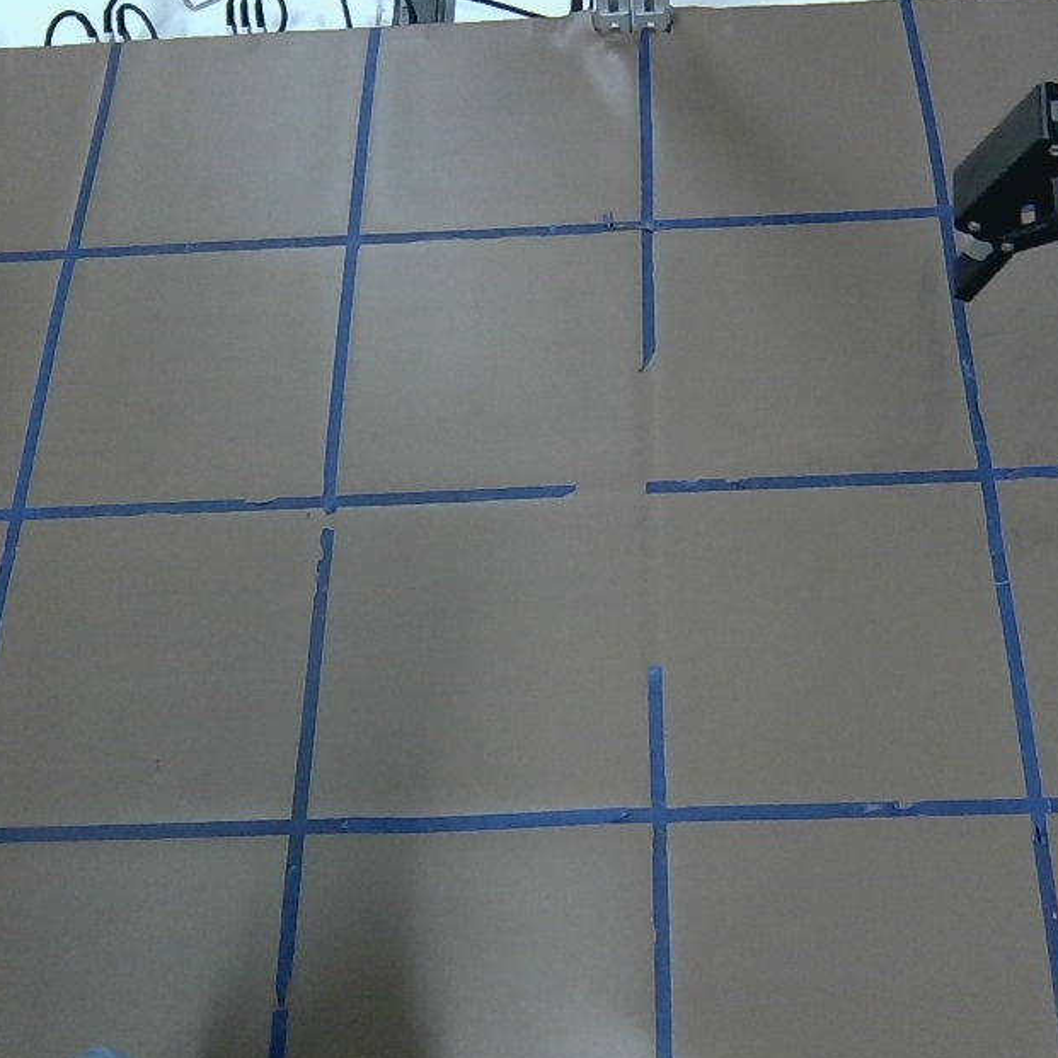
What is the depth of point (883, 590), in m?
0.839
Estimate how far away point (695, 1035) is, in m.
0.725
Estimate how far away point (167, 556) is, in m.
0.882
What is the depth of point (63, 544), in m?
0.895
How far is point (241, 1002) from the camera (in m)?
0.749
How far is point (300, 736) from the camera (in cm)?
82.2
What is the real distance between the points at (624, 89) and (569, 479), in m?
0.375
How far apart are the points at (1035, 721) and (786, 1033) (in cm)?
26.1
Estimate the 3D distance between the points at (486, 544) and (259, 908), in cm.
28.8
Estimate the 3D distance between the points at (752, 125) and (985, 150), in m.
0.615
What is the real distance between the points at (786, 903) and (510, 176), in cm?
62.1
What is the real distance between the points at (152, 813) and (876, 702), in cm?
49.5
